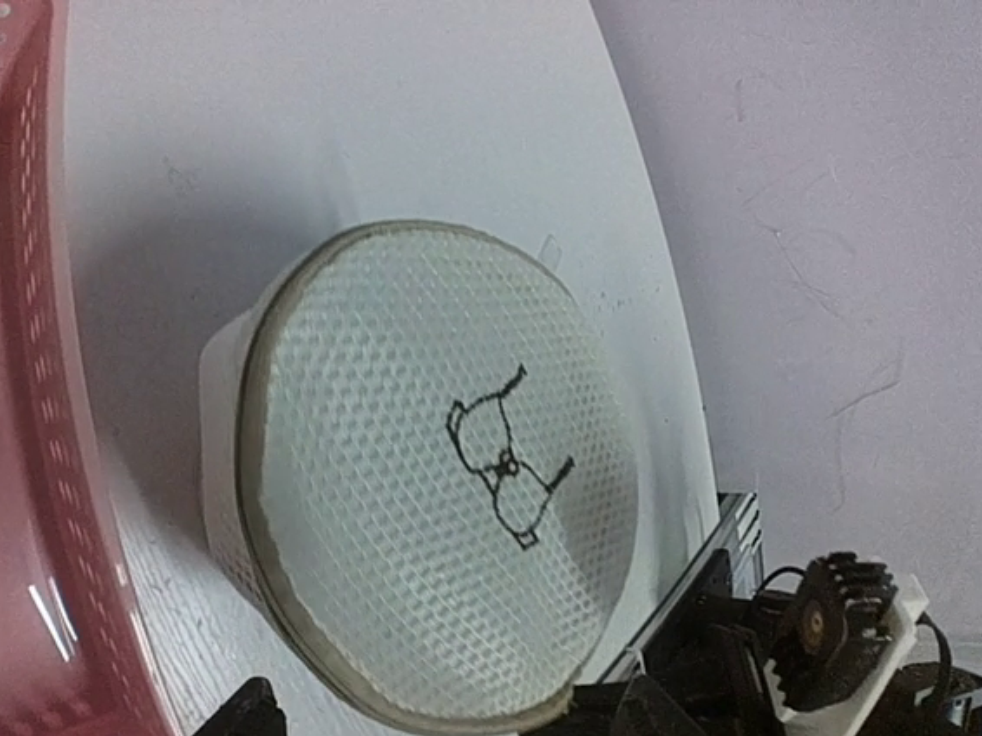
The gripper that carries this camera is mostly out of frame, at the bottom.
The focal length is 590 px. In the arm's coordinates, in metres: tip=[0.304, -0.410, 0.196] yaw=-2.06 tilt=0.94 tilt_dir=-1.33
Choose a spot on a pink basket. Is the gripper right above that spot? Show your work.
Pink basket: at (42, 724)
Going straight down, the gripper lands at: (296, 647)
Error right in the picture ≈ -0.051 m
Error up in the picture ≈ -0.069 m
Picture right, in the arm's axes = (cos(yaw), sin(yaw)) = (cos(-2.06), sin(-2.06)) = (-0.470, -0.883)
Picture up, in the arm's axes = (-sin(yaw), cos(yaw)) = (0.883, -0.470)
Move = error right × picture right + error up × picture up = -0.051 × (-0.470, -0.883) + (-0.069) × (0.883, -0.470) = (-0.037, 0.077) m
Goal = tip + move = (0.304, -0.410) + (-0.037, 0.077) = (0.267, -0.333) m
Length of the move = √((-0.037)² + 0.077²) = 0.085 m
Lined up (within 0.02 m)? 0.085 ≥ 0.02, so no
